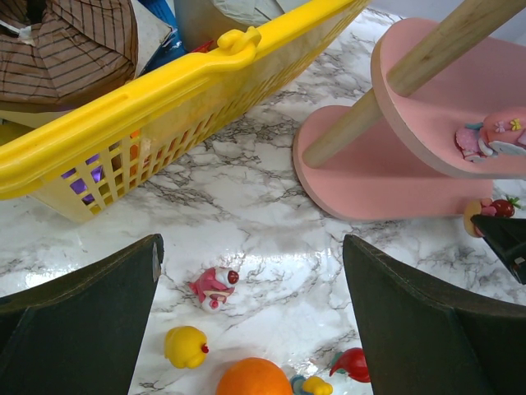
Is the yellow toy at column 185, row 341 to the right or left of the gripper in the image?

left

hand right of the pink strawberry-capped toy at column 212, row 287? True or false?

true

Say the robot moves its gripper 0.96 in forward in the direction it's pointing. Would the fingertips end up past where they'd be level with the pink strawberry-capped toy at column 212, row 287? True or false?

false

